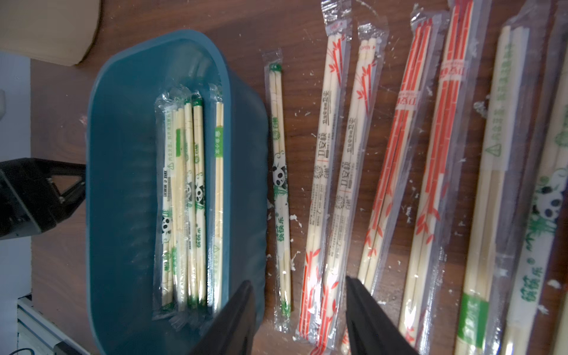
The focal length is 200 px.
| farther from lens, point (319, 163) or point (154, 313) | point (154, 313) |
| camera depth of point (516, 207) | 11.8cm |
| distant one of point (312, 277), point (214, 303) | point (214, 303) |
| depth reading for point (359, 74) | 15.3cm |
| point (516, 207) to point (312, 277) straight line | 13.9cm |
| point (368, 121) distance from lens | 15.1cm |
